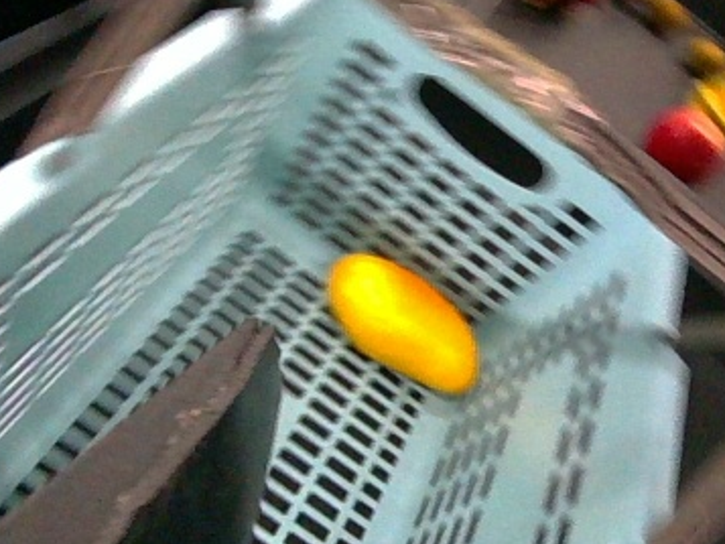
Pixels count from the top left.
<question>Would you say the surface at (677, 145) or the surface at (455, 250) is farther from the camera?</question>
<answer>Of the pair the surface at (677, 145) and the surface at (455, 250), the one farther out is the surface at (677, 145).</answer>
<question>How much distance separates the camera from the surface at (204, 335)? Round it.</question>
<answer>The camera is separated from the surface at (204, 335) by 52 centimetres.</answer>
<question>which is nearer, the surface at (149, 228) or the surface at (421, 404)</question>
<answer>Depth-wise, of the surface at (149, 228) and the surface at (421, 404), the nearer is the surface at (149, 228).</answer>
